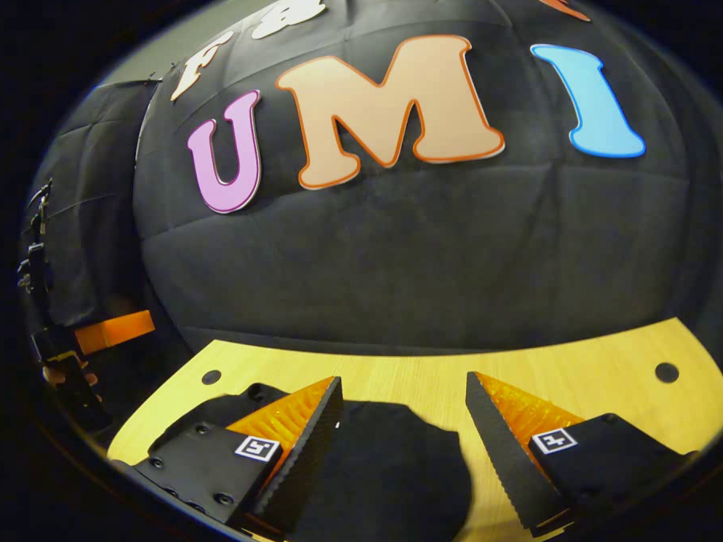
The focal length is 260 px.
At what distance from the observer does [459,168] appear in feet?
1.188

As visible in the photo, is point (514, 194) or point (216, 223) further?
point (216, 223)

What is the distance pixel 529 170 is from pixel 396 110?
237 mm

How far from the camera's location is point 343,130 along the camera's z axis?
0.394 metres

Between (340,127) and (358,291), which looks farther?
(358,291)

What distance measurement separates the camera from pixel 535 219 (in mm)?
346

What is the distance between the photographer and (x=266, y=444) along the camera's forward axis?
67 mm

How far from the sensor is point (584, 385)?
23.6cm

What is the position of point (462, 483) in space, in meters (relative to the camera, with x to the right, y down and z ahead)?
(0.094, 0.246, 0.168)

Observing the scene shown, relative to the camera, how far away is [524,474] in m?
0.048

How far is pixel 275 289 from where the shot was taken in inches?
22.42

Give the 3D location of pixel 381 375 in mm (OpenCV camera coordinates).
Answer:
(29, 191, 399)

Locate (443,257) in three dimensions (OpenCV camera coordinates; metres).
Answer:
(0.134, -0.028, 0.422)

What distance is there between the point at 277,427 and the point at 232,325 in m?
0.685

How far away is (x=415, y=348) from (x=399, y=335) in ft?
0.156

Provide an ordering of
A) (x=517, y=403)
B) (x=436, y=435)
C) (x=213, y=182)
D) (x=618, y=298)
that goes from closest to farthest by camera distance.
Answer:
1. (x=517, y=403)
2. (x=436, y=435)
3. (x=618, y=298)
4. (x=213, y=182)

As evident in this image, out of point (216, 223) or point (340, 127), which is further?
point (216, 223)

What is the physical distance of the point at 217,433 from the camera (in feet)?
0.222

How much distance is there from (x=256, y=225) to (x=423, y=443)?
1.742ft

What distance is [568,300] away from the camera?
14.24 inches

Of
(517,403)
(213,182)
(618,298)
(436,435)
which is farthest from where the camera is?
(213,182)

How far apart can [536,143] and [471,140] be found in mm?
107

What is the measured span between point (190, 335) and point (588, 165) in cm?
121.7
